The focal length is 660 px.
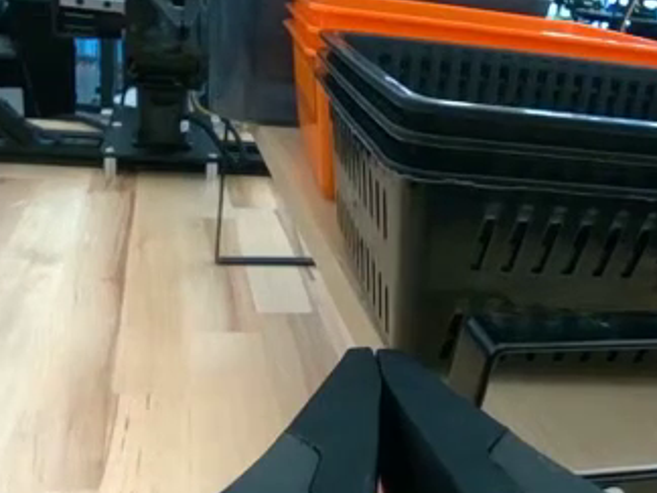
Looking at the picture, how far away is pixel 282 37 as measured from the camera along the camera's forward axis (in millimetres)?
340

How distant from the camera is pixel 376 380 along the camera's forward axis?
92mm

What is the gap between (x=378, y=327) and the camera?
165mm

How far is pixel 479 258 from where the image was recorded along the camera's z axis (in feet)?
0.432

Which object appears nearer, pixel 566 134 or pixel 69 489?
pixel 566 134

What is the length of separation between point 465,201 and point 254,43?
0.807 feet

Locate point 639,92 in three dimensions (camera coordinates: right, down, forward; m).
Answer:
(0.113, -0.056, 0.241)

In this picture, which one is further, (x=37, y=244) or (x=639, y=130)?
(x=37, y=244)

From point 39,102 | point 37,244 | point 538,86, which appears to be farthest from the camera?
point 39,102

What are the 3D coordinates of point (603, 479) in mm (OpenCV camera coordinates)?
(56, 48, 133)

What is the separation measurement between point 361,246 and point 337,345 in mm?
278

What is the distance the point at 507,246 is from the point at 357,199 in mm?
54

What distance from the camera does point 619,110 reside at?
242 mm

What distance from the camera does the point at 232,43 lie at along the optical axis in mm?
341

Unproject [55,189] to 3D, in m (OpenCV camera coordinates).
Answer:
(-0.263, -0.055, 0.630)

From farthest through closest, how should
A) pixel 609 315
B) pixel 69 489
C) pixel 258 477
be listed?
pixel 69 489 → pixel 609 315 → pixel 258 477

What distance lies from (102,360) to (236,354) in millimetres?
82

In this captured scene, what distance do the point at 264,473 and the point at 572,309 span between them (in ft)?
0.321

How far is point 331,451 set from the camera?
2.71 inches

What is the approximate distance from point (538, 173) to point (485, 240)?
0.016 metres

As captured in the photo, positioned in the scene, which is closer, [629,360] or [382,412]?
[382,412]

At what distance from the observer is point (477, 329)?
12.6cm

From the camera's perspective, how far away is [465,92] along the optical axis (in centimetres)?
22.6
